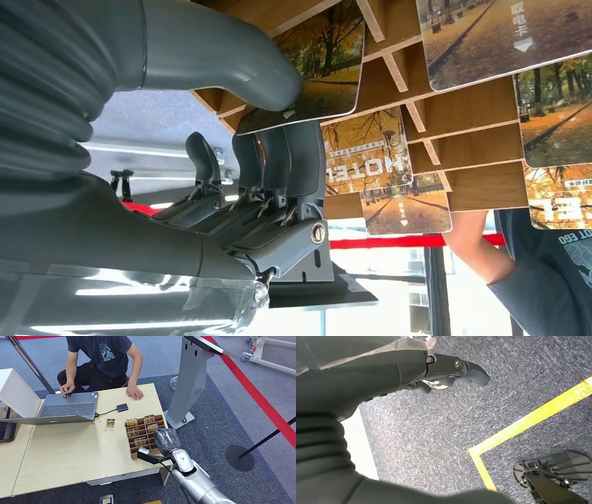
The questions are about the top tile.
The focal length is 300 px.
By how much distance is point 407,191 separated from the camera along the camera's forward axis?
0.160m

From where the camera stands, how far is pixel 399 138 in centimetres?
12.4
